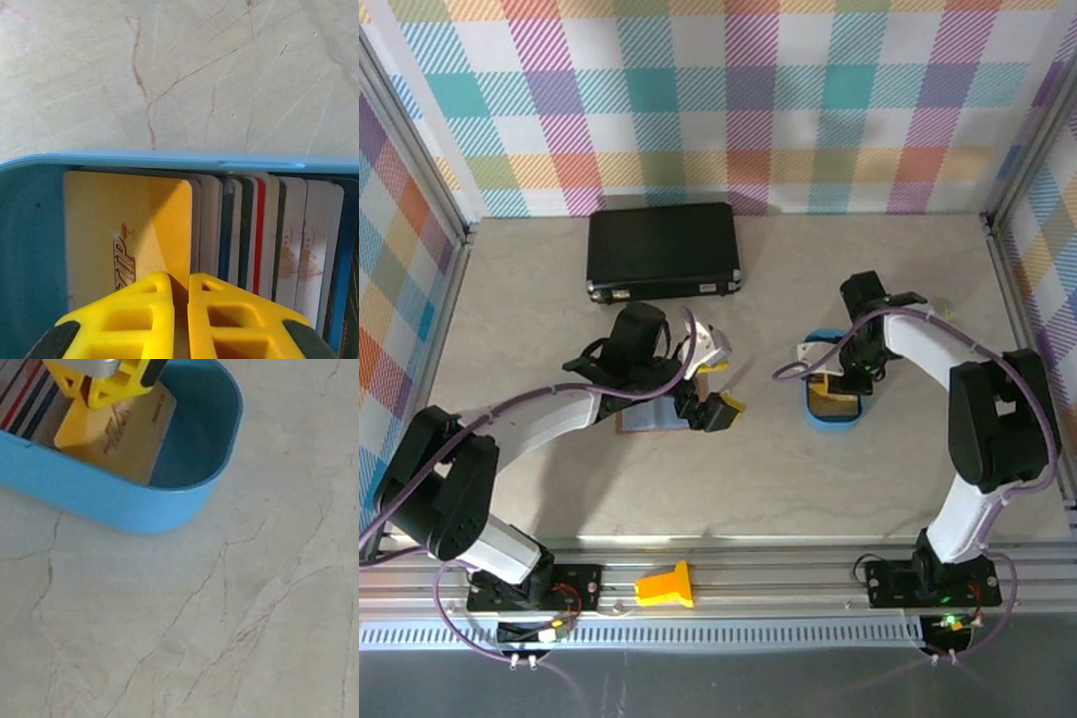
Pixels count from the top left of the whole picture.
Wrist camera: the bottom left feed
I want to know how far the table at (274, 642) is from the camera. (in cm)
27.1cm
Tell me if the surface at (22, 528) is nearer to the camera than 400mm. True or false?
True
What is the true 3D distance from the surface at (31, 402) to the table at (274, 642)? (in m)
0.160m
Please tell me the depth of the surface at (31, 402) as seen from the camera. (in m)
0.268m
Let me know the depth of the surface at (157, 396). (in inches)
12.0in
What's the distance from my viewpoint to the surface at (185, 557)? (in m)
0.281m
